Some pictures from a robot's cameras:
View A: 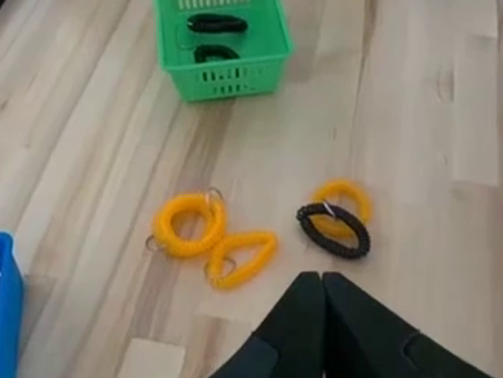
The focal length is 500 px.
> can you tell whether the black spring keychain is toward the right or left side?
Right
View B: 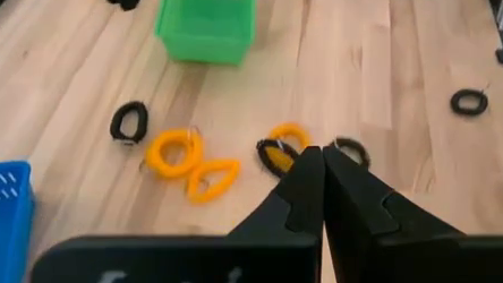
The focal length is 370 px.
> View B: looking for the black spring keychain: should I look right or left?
Left
